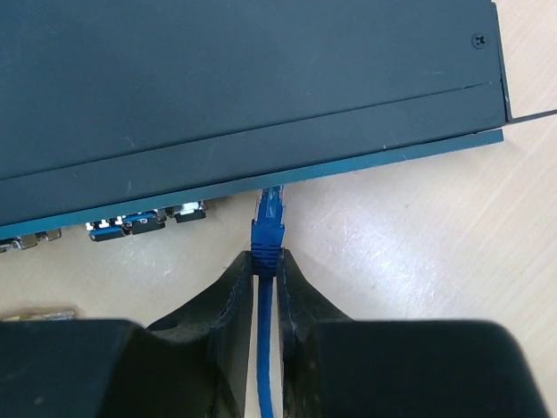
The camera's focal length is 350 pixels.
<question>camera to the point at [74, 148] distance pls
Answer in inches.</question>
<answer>about 4.9 inches</answer>
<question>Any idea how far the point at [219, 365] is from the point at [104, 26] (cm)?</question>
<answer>about 12.1 centimeters</answer>
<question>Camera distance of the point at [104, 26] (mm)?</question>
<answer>about 123 millimeters</answer>
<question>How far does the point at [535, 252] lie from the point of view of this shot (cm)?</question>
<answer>about 17.2 centimeters</answer>
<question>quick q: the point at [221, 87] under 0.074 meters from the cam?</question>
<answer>nope</answer>
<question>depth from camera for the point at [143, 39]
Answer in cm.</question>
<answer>about 12.3 centimeters</answer>
